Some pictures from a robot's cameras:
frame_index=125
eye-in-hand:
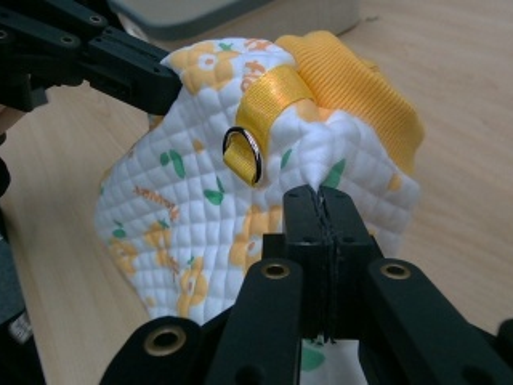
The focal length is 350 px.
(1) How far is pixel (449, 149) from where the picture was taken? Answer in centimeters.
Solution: 26.2 centimetres
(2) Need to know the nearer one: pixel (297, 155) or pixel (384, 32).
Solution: pixel (297, 155)
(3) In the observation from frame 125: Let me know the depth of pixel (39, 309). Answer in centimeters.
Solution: 24.8 centimetres
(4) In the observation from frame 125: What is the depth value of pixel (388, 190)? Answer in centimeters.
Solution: 13.5 centimetres
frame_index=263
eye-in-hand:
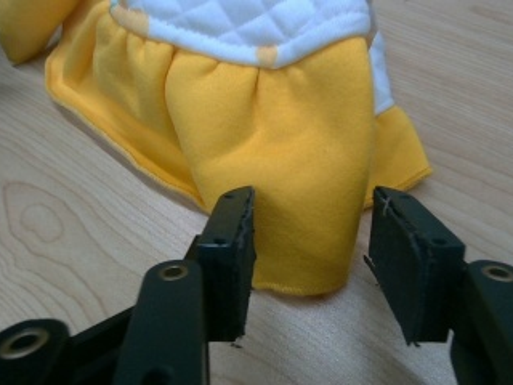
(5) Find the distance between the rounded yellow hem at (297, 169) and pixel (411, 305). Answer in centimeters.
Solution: 4.2 centimetres
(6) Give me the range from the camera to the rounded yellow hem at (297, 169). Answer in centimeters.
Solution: 9.0 centimetres
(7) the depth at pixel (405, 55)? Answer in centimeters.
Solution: 17.0 centimetres
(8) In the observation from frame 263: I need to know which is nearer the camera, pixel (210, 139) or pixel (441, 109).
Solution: pixel (210, 139)
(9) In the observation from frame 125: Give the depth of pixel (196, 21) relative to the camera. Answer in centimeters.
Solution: 30.9 centimetres
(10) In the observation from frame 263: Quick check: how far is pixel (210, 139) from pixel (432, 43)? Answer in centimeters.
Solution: 13.9 centimetres
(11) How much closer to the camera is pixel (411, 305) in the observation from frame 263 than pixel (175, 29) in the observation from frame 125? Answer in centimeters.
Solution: 23.9 centimetres
